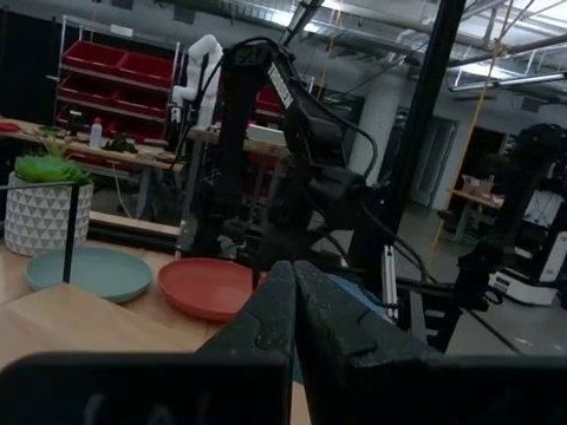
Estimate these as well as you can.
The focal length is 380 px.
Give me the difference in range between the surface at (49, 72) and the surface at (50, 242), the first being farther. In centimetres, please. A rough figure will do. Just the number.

332

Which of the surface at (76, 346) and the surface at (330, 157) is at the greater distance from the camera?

surface at (330, 157)

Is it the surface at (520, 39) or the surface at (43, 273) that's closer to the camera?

surface at (43, 273)

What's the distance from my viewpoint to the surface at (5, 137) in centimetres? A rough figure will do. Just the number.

270

